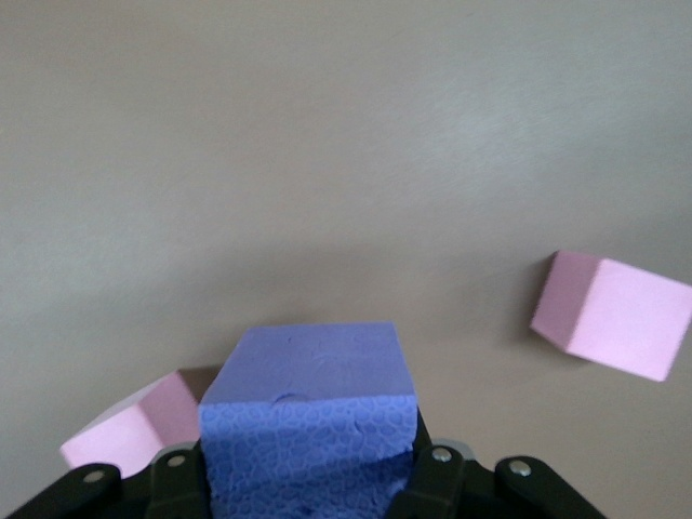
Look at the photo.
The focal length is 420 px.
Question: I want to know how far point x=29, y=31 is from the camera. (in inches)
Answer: The camera sees point x=29, y=31 at a depth of 11.8 in.

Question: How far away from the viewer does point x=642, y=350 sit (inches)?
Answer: The camera is separated from point x=642, y=350 by 9.8 in.

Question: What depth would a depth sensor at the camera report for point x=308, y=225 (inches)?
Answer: Seen from the camera, point x=308, y=225 lies at a depth of 12.1 in.

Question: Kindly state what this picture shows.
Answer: The picture shows a blue block with a textured front face between black gripper fingers, with a pink block on either side, against a plain greyish surface.

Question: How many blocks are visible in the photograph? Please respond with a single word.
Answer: Three

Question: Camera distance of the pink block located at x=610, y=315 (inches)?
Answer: In camera coordinates, the pink block located at x=610, y=315 has a depth of 9.8 in.

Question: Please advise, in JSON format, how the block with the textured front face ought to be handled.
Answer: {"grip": "hold by two opposite sides", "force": "gentle", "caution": "avoid striking the neighbouring objects"}

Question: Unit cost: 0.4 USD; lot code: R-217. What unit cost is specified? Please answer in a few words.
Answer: 0.4 USD

